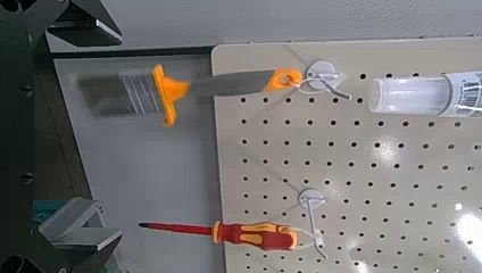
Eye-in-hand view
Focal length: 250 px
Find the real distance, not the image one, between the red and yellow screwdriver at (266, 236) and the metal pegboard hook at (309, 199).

About 10.2cm

